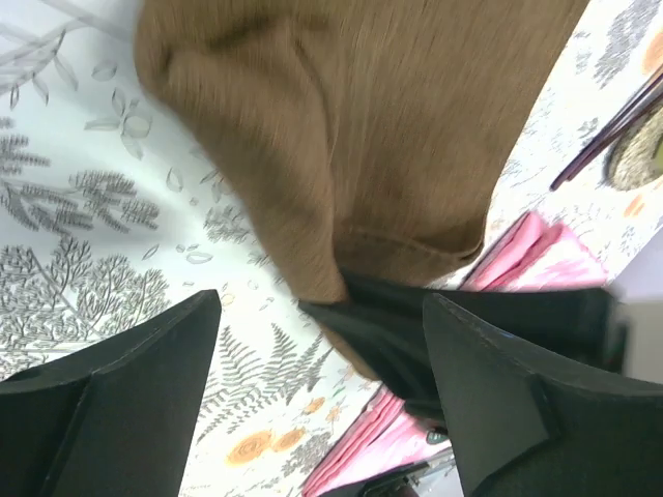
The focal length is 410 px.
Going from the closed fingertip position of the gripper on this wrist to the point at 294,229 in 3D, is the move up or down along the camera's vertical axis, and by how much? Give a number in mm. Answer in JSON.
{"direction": "up", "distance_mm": 27}

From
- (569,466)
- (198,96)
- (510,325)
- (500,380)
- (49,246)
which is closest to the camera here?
(569,466)

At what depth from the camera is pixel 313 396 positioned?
1.014 feet

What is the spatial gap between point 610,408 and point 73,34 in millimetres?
143

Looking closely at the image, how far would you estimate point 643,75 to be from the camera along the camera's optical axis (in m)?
0.31

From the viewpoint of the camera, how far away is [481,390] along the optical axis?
0.310ft

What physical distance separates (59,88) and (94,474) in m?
0.10

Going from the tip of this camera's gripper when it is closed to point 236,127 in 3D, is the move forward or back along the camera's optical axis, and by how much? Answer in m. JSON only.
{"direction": "back", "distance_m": 0.028}

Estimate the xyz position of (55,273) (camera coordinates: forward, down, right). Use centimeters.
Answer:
(14.3, 0.8, -9.5)

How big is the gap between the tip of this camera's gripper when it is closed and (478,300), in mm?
74

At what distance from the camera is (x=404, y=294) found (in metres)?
0.19

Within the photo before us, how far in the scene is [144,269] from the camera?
0.16 meters

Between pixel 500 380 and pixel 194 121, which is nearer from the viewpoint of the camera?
pixel 500 380

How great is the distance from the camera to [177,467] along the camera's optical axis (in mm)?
111

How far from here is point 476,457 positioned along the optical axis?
98 mm

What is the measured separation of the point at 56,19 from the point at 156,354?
9.1 centimetres

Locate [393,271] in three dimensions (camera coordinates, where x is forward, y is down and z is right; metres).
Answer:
(0.235, 0.011, 0.040)

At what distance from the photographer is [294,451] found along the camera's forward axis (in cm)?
35.1

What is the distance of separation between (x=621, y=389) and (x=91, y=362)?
0.10m

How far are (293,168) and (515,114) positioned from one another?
0.17m

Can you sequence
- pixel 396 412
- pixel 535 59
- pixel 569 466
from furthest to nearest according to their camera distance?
1. pixel 396 412
2. pixel 535 59
3. pixel 569 466

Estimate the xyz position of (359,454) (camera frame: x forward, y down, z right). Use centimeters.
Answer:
(41.5, 20.7, 3.8)

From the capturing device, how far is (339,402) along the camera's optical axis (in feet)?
1.12

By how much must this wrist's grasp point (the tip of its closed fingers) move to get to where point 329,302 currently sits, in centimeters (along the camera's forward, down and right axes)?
(4.4, 0.6, 0.4)

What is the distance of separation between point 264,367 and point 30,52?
194mm

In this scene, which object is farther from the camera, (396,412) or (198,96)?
(396,412)

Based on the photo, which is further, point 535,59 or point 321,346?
point 321,346
